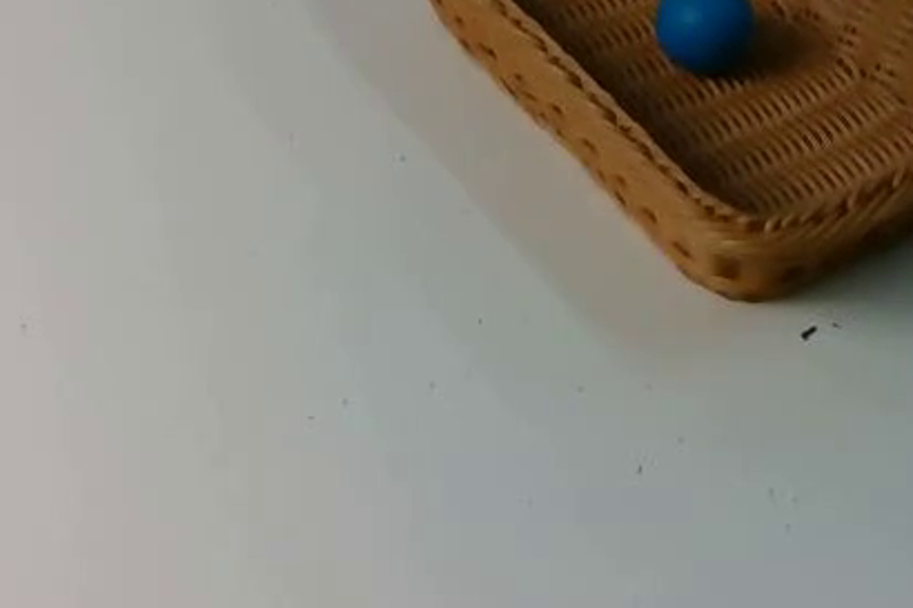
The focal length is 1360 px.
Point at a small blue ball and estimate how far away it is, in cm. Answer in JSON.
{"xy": [707, 10], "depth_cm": 59.4}
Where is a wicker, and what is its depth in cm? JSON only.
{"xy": [898, 76], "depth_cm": 61.5}
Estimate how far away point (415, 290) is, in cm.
52.8
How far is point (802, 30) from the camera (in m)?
0.639
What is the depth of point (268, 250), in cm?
53.7
